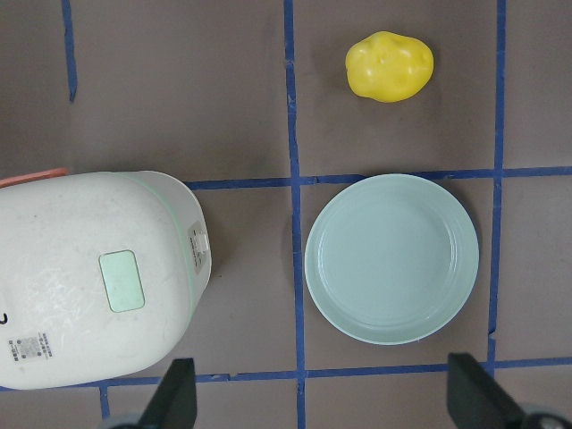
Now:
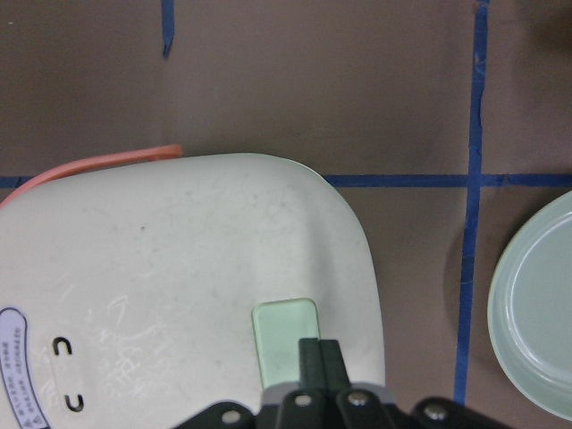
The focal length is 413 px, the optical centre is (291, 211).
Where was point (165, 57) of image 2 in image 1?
[71, 101]
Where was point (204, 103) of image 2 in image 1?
[102, 133]
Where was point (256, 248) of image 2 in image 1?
[99, 224]
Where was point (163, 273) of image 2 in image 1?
[47, 240]
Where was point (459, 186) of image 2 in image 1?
[286, 185]
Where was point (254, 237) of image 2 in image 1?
[97, 218]
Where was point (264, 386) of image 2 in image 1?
[108, 300]
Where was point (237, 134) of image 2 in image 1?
[127, 154]
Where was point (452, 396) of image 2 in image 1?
[295, 334]
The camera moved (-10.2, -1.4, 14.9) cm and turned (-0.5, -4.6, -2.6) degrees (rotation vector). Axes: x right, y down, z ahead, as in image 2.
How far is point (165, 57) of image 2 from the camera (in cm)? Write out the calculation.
Match in image 1: (71, 101)
Lens distortion: small
Without the rotation = (71, 101) rotated by (0.5, 4.6, 2.6) degrees = (116, 93)
Shift in x = 116 - 165 = -49 px
Pixels from centre = 116 - 291 = -175 px
Depth = (focal length × move right - pixels from centre × move ahead) / shift = (413 × (-10.2) - (-175) × 14.9) / (-49) = (-4212.6 - (-2607.5)) / (-49) = -1605.1 / (-49) = 32.8 cm
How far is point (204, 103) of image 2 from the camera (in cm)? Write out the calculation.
Match in image 1: (102, 133)
Lens distortion: small
Without the rotation = (102, 133) rotated by (0.5, 4.6, 2.6) degrees = (144, 124)
Shift in x = 144 - 204 = -60 px
Pixels from centre = 144 - 291 = -147 px
Depth = (focal length × move right - pixels from centre × move ahead) / shift = (413 × (-10.2) - (-147) × 14.9) / (-60) = (-4212.6 - (-2190.3)) / (-60) = -2022.3 / (-60) = 33.7 cm
